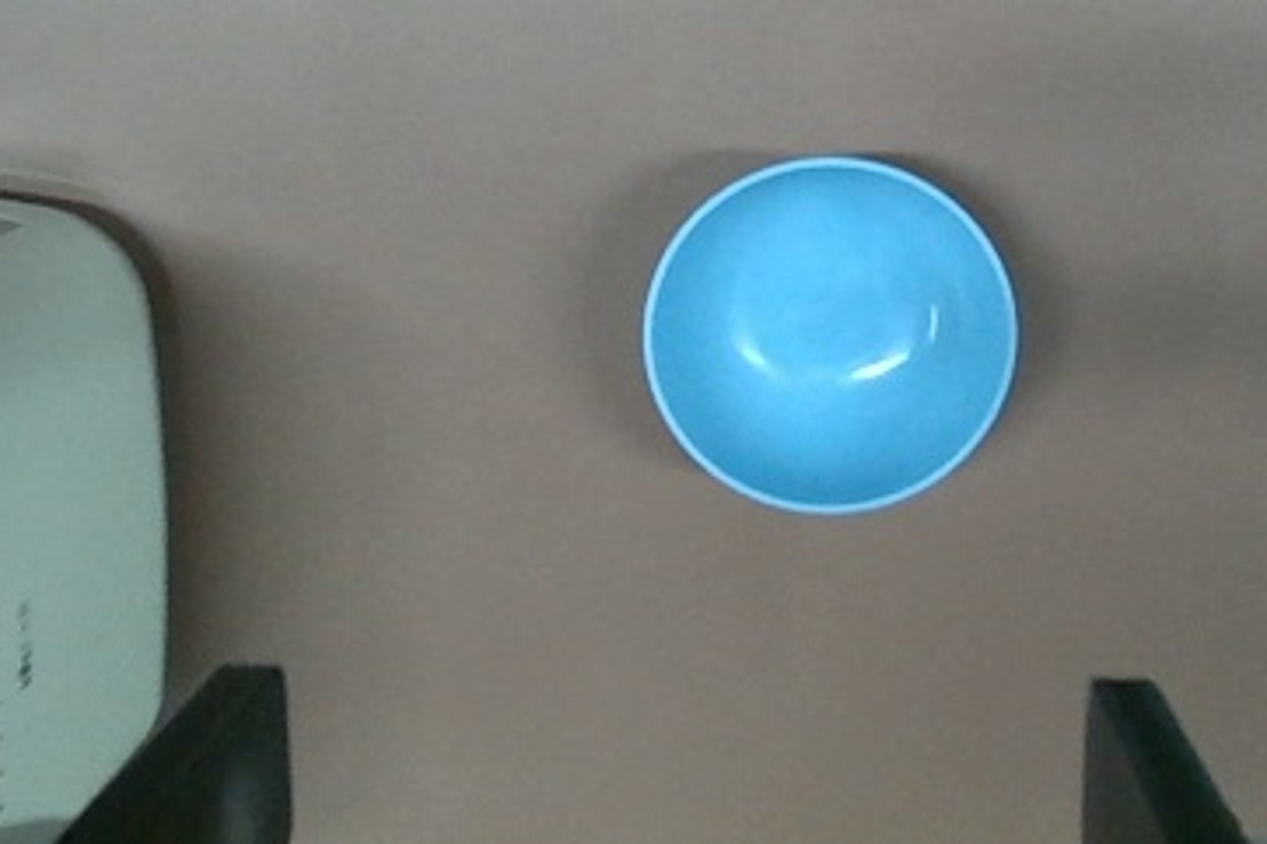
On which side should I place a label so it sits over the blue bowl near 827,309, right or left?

Right.

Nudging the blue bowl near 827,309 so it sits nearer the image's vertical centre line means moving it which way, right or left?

Left.

